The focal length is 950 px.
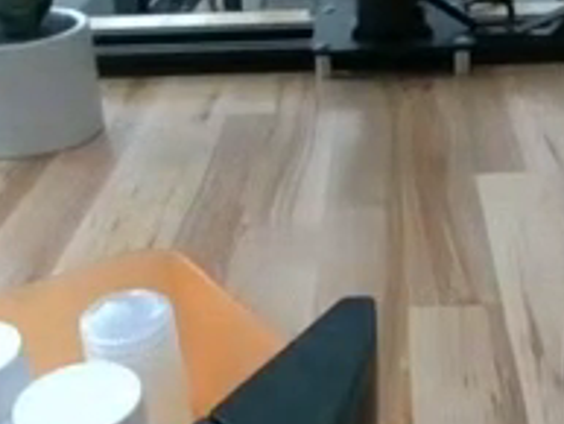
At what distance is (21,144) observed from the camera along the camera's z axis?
0.60 m

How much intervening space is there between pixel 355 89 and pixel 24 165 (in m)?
0.23

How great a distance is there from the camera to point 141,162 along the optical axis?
58.5 cm

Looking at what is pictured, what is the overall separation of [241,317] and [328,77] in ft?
1.37

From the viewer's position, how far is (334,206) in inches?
20.29

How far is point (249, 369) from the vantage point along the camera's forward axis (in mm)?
296

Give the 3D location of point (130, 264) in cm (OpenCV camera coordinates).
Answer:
(-5.5, 1.9, 36.0)

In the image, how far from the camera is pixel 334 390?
0.08m

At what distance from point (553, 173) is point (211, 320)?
277 mm

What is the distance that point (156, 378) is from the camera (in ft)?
1.01

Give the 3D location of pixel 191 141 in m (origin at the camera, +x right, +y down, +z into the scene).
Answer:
(-0.055, -0.044, 0.607)

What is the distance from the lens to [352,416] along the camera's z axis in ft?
0.28

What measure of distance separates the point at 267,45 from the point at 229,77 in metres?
0.04

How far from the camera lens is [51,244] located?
0.51 m

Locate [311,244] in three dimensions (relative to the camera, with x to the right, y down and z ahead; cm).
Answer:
(1.6, 1.6, 48.2)

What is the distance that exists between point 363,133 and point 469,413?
27.2cm

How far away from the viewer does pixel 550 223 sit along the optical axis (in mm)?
479
